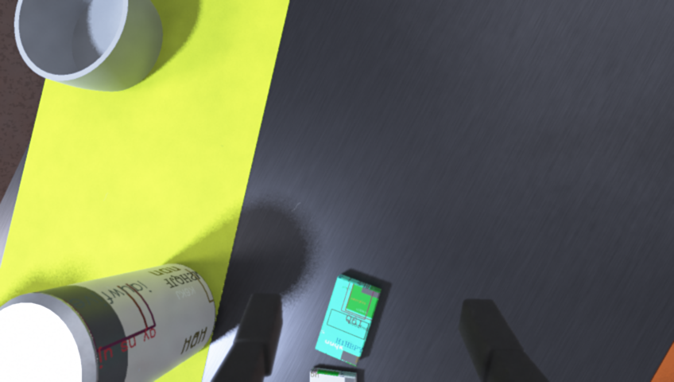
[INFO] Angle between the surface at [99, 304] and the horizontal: 90°
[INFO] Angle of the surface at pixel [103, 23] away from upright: 90°
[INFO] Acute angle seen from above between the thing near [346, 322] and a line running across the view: 72°
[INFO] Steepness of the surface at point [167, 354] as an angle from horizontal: 90°
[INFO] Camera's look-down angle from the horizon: 78°
